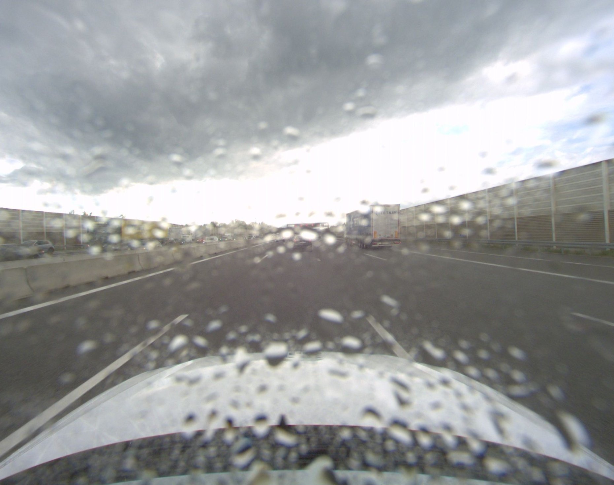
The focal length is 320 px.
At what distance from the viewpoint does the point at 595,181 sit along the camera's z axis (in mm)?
21257

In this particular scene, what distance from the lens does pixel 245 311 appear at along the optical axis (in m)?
6.33

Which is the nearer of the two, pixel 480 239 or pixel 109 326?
pixel 109 326

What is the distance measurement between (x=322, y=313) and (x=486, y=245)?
29.8 meters

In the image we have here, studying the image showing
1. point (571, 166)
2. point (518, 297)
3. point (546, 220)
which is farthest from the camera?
point (546, 220)

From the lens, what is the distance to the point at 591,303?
683 centimetres

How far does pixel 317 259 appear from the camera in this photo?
18875 mm

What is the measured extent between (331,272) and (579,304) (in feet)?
24.2

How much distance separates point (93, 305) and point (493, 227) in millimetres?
33807

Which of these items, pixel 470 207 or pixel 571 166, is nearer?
pixel 571 166

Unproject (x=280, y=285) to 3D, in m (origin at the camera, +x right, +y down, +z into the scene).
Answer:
(-0.84, 1.25, 9.54)

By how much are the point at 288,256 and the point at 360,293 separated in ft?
47.4

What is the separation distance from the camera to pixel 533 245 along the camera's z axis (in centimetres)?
2690

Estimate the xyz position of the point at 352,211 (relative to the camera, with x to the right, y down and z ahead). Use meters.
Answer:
(5.15, -3.62, 37.37)

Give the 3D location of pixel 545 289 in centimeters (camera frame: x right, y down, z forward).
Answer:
(605, 118, 855)

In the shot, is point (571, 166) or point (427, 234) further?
point (427, 234)

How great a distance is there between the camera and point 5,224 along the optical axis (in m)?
39.4

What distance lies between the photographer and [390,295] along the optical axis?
788cm

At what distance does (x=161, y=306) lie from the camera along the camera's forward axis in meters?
6.90

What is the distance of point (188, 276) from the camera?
1186 centimetres

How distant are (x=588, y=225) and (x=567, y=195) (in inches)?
109

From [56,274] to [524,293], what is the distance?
1270 centimetres

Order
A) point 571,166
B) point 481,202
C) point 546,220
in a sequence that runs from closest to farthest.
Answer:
1. point 571,166
2. point 546,220
3. point 481,202
